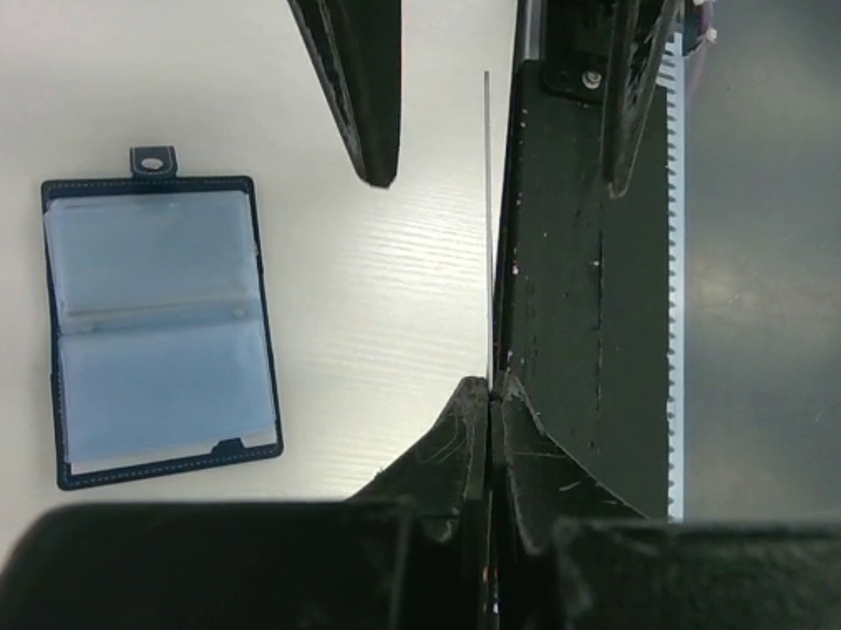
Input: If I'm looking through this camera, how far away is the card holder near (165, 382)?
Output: 32.7 centimetres
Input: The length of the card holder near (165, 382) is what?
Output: 17.1 centimetres
